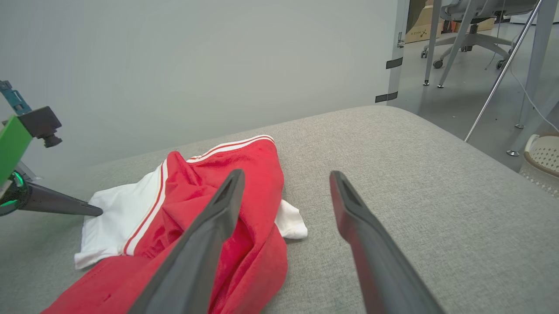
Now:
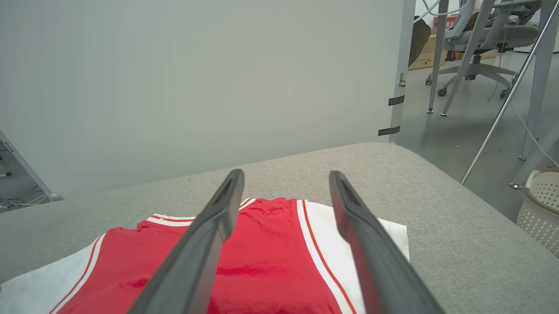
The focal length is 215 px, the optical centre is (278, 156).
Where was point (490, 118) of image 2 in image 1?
[486, 88]
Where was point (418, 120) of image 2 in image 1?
[414, 92]
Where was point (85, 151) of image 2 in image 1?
[66, 129]
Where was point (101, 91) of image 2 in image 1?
[77, 60]
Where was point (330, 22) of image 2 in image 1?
out of view
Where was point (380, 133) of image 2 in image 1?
[377, 100]
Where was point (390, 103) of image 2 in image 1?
[388, 66]
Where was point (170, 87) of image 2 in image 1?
[151, 53]
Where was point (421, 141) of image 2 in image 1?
[418, 111]
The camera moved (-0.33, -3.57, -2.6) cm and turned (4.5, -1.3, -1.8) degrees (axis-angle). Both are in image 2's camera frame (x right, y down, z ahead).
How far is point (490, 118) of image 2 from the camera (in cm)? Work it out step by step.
In image 1: (486, 88)
Lens distortion: too large to triangulate
Depth by eye ≈ 122.4 cm
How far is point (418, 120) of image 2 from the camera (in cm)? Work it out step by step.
In image 1: (414, 92)
Lens distortion: small
Without the rotation = (414, 92) rotated by (-4.5, 1.3, 1.8) degrees = (420, 114)
Shift in y = 114 - 120 = -6 px, too small to triangulate
Depth by eye ≈ 136.5 cm
